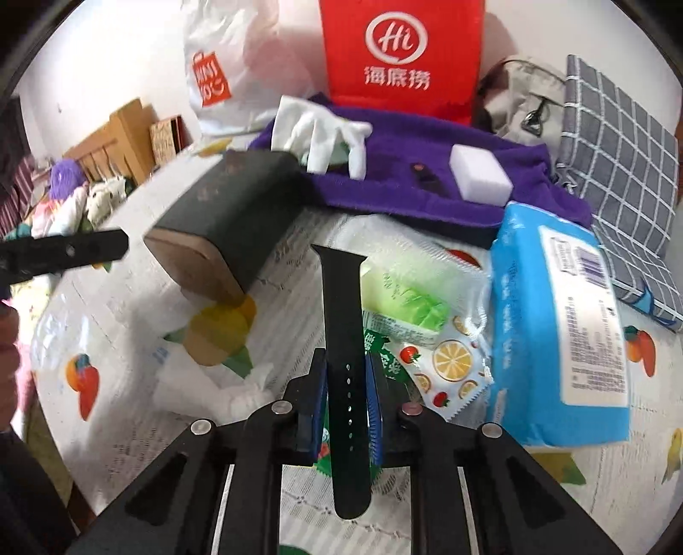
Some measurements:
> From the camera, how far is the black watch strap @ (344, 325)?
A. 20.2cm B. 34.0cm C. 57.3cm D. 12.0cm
D
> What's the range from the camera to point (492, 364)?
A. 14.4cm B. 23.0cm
A
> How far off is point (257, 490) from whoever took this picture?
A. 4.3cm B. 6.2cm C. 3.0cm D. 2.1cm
A
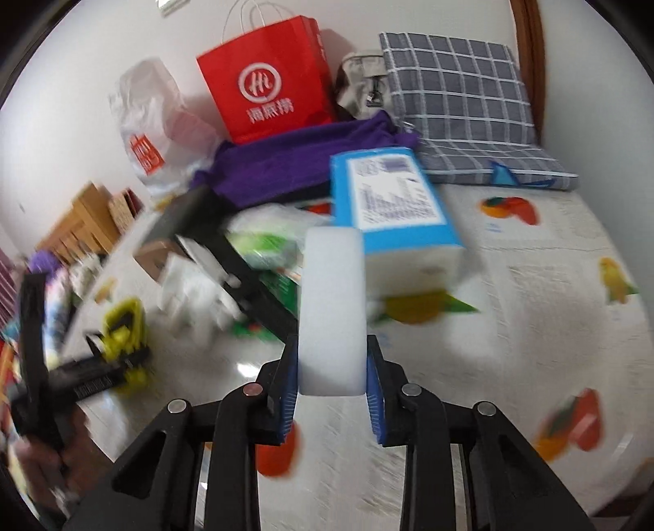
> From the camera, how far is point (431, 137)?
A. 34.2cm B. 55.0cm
A
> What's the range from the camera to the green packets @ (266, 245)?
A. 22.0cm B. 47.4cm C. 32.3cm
A
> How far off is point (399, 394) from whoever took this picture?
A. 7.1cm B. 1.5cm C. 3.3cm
A
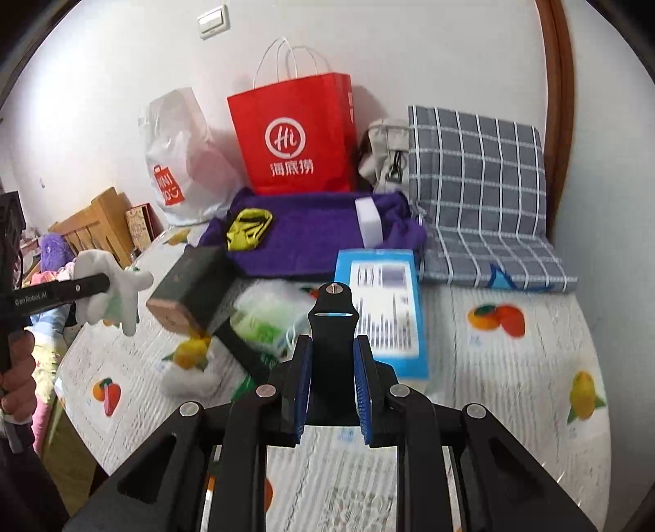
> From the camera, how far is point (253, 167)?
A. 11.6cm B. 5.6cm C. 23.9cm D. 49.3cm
D
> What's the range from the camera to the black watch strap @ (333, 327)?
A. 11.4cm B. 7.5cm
A
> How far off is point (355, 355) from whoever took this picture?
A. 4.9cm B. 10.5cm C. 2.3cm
B
